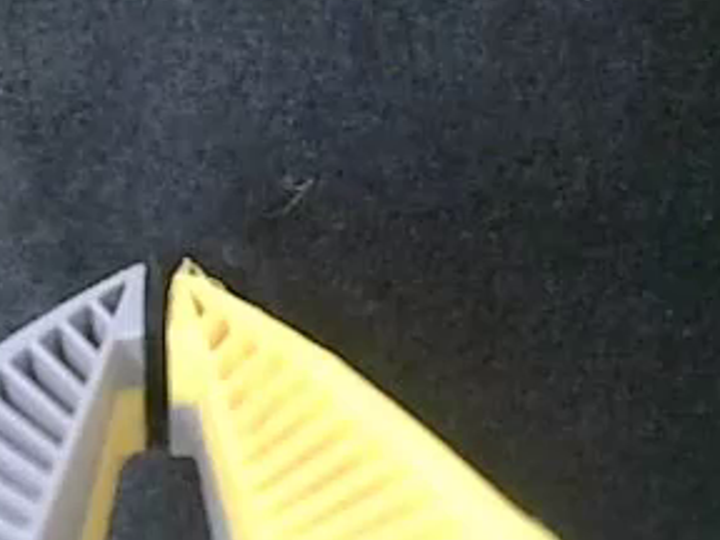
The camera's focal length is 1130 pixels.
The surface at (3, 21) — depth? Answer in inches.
6 inches
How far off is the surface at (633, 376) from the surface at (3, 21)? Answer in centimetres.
10 centimetres
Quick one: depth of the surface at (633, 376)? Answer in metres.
0.15 metres
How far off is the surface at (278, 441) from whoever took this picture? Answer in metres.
0.11 metres
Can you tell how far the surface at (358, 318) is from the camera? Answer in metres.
0.15 metres
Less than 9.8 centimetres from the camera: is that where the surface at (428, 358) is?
nope
